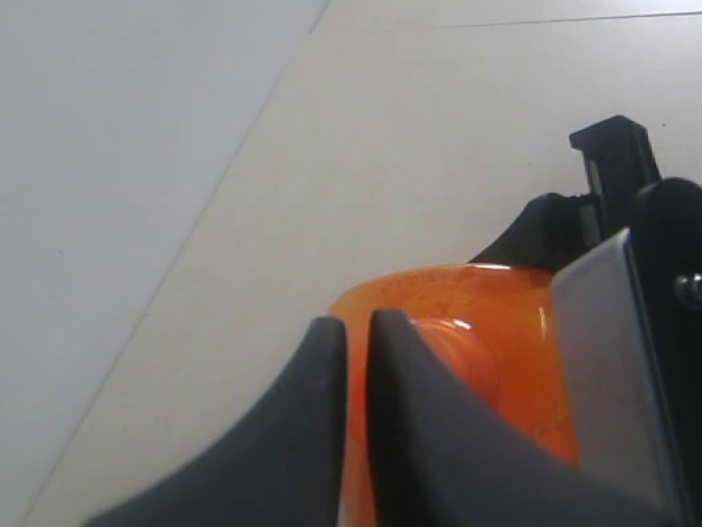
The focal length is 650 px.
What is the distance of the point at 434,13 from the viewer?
594 millimetres

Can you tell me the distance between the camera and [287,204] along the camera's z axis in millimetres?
512

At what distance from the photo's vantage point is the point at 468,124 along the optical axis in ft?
1.654

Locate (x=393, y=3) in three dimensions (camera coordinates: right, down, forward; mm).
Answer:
(42, -255, 620)

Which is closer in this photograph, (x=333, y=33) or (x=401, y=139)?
(x=401, y=139)

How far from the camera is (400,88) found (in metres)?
0.550

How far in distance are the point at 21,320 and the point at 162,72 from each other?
0.711ft

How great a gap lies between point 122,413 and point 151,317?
72mm

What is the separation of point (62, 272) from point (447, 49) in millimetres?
362

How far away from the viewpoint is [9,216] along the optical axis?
41.7 cm

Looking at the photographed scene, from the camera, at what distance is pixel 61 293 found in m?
0.461

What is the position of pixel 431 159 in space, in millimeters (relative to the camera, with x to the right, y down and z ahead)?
(63, -80, 495)

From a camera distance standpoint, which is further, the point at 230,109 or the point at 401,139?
the point at 230,109

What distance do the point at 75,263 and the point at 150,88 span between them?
14.8 centimetres

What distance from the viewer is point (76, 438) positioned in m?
0.449

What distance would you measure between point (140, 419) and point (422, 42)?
1.279 ft

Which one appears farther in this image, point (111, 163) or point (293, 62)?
point (293, 62)

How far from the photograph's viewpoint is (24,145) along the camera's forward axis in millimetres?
418

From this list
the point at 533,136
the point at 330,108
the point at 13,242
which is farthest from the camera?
the point at 330,108

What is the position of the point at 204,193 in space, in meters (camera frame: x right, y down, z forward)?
(-0.130, -0.062, 0.574)

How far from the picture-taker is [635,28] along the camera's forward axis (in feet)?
1.679

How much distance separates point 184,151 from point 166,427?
0.237 metres

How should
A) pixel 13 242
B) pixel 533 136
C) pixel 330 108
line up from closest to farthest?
pixel 13 242
pixel 533 136
pixel 330 108
